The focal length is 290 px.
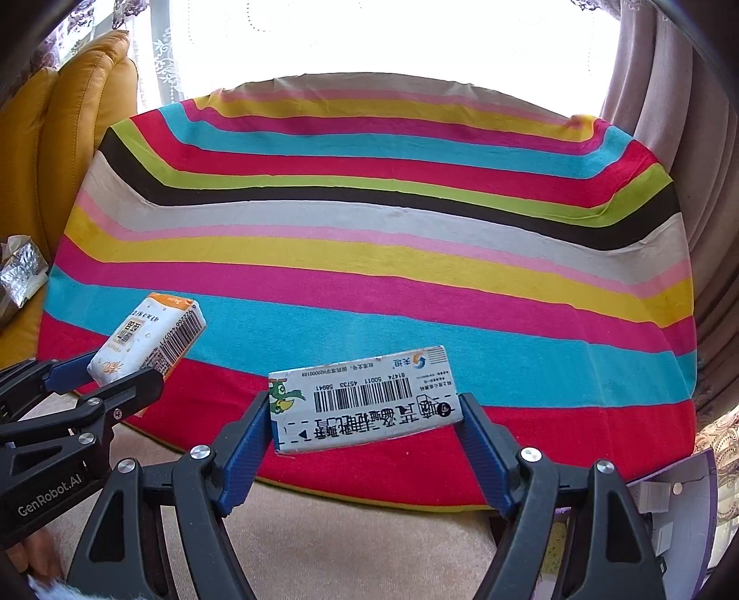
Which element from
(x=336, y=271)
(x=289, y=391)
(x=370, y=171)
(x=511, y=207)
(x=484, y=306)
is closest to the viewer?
(x=289, y=391)

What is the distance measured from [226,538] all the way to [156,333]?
0.118 metres

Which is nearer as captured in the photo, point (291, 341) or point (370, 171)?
point (291, 341)

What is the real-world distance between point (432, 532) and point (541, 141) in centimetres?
57.7

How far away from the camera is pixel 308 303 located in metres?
0.219

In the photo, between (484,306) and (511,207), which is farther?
(511,207)

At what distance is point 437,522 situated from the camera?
12.4 centimetres

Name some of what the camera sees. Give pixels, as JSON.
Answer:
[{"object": "silver foil packet", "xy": [23, 273]}]

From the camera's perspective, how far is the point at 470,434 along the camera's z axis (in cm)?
8.9

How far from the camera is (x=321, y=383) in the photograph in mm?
102

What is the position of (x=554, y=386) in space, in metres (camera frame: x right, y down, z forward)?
(0.142, 0.049, 0.173)

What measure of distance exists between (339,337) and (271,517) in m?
0.127

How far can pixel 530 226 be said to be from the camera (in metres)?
0.308

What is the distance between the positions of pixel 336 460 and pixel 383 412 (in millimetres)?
72

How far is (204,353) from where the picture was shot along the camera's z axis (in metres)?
0.188

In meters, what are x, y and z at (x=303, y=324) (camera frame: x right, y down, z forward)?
(-0.044, 0.003, 0.206)

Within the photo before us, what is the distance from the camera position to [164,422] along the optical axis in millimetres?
151

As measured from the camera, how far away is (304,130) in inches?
16.78
